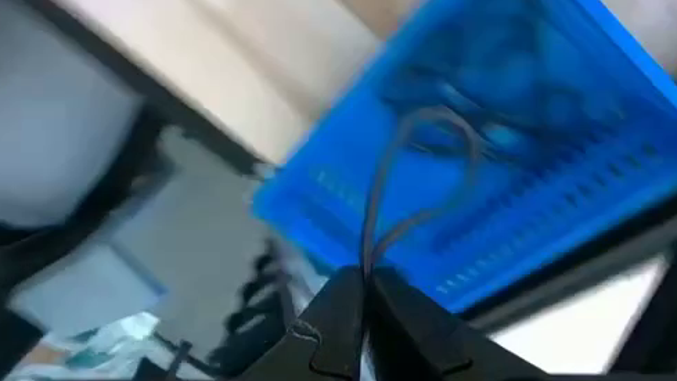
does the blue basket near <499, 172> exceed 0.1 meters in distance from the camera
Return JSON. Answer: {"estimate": true}
